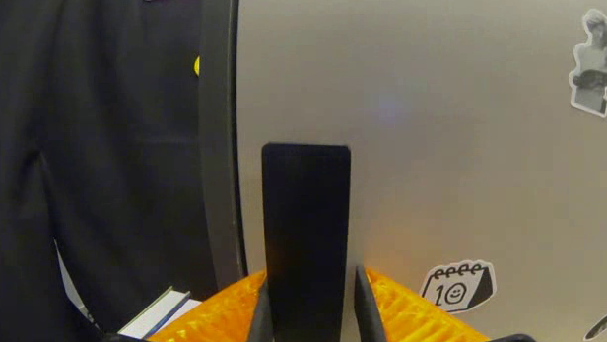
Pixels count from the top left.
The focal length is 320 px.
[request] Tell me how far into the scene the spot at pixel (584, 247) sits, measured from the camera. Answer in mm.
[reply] 124
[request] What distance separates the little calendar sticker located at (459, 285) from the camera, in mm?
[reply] 138
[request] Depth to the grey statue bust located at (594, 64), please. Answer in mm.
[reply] 97
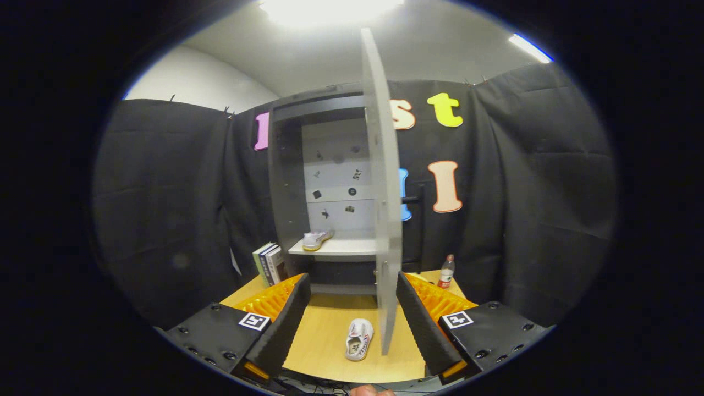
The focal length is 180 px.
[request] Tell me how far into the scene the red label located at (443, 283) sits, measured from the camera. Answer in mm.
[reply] 661
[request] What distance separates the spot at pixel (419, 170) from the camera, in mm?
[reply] 847
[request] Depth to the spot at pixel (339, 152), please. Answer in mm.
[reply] 803
